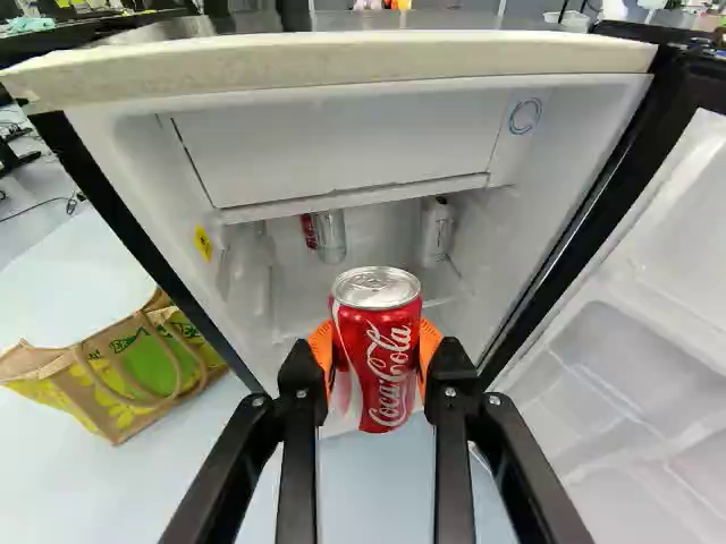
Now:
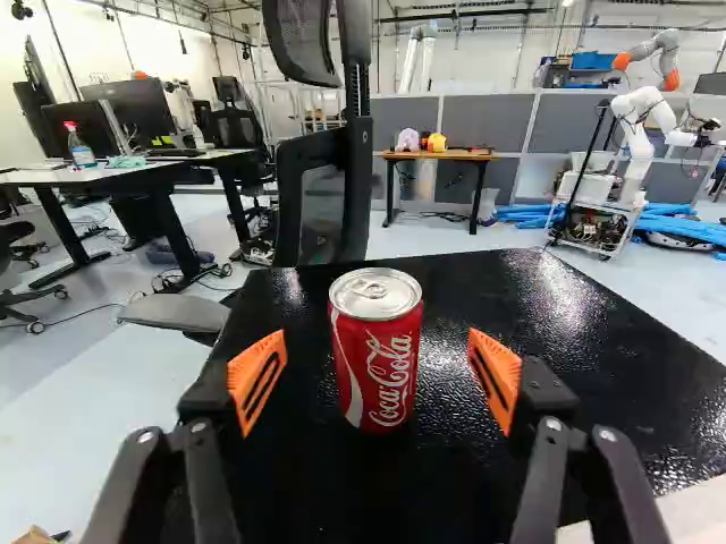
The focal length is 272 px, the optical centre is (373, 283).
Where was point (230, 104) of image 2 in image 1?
out of view
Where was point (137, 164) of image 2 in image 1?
[45, 25]
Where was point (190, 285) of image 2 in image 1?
hidden
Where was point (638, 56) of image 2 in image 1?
out of view
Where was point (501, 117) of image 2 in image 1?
out of view
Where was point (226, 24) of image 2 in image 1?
out of view
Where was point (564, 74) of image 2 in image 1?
out of view
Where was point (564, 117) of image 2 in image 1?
out of view
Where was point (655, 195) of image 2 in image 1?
hidden
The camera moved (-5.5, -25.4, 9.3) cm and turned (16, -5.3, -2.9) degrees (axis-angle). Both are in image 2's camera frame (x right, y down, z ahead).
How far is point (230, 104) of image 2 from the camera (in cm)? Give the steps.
Match in image 1: out of view, so can't triangulate
Depth ≈ 208.9 cm
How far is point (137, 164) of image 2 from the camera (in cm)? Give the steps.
Match in image 1: (45, 25)
Lens distortion: too large to triangulate
Depth ≈ 146.1 cm
